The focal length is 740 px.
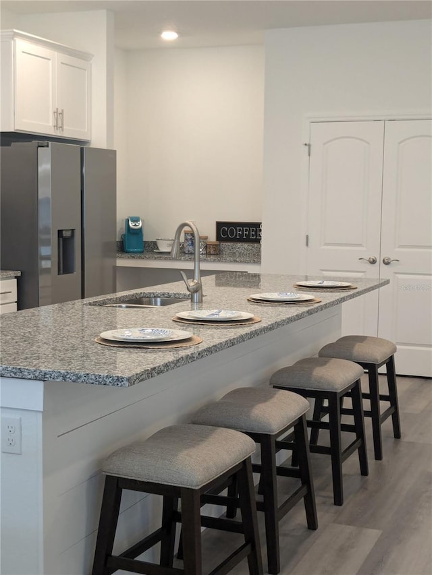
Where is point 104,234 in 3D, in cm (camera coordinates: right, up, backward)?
(-80, 39, -534)

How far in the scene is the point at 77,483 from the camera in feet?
6.88

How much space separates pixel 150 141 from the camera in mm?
6840

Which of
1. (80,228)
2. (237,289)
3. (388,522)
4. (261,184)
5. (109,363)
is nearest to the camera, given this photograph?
(109,363)

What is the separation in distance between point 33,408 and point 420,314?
4275 mm

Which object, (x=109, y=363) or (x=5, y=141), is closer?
(x=109, y=363)

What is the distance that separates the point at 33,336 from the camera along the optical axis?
2314 millimetres

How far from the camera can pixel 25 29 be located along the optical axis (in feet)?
18.2

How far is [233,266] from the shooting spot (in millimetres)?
6137

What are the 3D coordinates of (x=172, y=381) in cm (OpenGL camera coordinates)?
(-16, -34, -264)

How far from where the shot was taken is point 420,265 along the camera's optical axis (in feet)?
18.5

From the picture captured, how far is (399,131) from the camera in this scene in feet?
18.3

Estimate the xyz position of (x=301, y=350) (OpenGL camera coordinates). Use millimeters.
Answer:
(465, -342, -4016)

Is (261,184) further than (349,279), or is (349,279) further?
(261,184)

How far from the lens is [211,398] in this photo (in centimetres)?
297

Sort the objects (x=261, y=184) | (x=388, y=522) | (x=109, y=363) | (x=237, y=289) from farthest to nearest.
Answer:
1. (x=261, y=184)
2. (x=237, y=289)
3. (x=388, y=522)
4. (x=109, y=363)

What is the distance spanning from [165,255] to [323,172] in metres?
1.55

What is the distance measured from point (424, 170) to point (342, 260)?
3.04 feet

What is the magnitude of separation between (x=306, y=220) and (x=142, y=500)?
3.80 meters

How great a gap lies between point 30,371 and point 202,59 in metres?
5.27

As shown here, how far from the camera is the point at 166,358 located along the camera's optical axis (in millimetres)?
1982

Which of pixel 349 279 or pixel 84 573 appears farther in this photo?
pixel 349 279

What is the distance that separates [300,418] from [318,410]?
111cm
